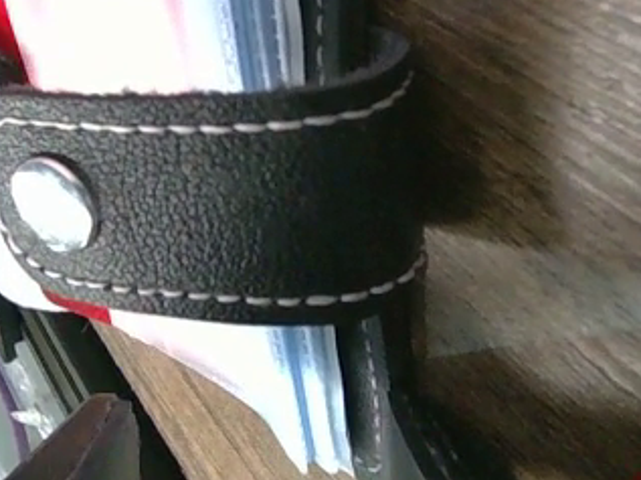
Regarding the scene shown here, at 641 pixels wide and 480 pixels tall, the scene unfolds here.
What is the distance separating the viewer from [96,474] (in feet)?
0.26

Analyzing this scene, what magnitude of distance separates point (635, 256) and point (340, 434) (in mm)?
48

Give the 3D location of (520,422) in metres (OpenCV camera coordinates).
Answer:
(0.020, 0.018, 0.084)

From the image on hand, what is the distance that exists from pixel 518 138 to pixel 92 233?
42 mm

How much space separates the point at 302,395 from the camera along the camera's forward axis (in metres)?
0.10

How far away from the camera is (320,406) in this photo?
0.10m

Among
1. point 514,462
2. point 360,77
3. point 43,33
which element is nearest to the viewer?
point 360,77

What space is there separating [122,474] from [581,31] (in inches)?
2.73

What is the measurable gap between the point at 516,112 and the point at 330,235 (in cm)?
1.9

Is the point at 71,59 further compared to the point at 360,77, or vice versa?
the point at 71,59

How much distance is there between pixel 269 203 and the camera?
0.07 metres

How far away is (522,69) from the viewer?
6.6 cm

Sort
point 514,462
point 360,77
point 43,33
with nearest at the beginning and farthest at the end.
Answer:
point 360,77 < point 514,462 < point 43,33

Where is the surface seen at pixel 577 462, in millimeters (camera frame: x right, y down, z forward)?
(24, 21, 80)

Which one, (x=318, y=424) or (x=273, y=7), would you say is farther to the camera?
(x=318, y=424)

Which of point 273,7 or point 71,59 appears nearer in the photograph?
point 273,7

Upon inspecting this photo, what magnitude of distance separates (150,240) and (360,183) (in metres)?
0.02

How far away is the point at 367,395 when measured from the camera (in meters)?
0.10

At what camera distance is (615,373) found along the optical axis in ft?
0.23

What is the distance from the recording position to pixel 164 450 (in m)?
0.24

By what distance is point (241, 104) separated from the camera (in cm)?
6.6

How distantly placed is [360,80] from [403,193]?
0.01m

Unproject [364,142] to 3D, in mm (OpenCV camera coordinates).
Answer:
(4, -8, 68)
